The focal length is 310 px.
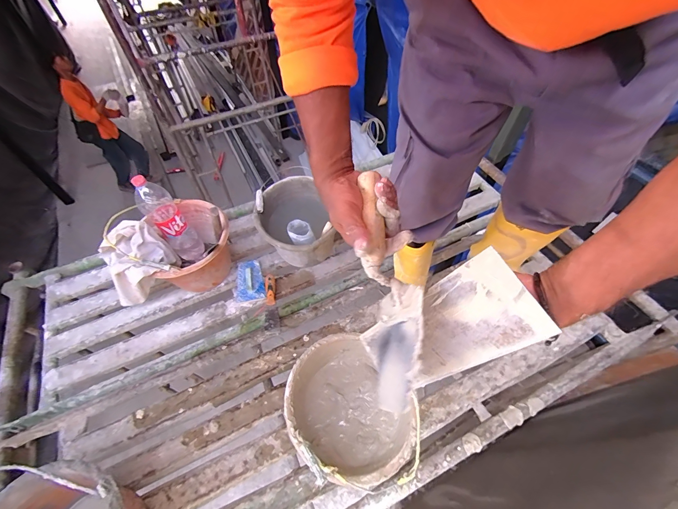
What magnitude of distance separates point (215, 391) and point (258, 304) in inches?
10.61

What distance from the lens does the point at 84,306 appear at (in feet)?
3.27

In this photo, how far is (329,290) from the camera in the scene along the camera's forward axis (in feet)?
3.28

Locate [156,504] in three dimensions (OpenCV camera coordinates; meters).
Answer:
(-0.413, 0.567, 0.696)

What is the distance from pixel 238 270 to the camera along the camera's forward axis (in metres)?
1.04

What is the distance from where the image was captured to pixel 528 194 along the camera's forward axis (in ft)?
2.15

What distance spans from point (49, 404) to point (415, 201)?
1.09m

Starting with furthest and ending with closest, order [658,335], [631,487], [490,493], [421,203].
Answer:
[490,493], [658,335], [631,487], [421,203]

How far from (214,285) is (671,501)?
127.6 cm

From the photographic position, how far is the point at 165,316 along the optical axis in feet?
3.21

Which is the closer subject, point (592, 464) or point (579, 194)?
point (579, 194)

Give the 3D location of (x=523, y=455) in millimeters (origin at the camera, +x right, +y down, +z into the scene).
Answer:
(907, 991, 1513)

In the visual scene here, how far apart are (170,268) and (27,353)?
63.9cm

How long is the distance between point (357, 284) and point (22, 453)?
3.441ft

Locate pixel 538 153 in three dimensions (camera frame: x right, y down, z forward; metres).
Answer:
(0.376, -0.190, 0.579)

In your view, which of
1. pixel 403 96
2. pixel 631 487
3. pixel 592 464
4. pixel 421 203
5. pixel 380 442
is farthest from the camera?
pixel 592 464

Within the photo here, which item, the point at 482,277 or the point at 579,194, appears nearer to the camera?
the point at 482,277

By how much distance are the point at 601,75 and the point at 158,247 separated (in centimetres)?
97.4

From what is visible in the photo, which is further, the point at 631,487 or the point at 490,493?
the point at 490,493

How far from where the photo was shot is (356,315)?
0.94m

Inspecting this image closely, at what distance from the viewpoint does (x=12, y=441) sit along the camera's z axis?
79.5cm

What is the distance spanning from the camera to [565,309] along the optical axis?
0.32 metres

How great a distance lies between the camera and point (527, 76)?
417 mm
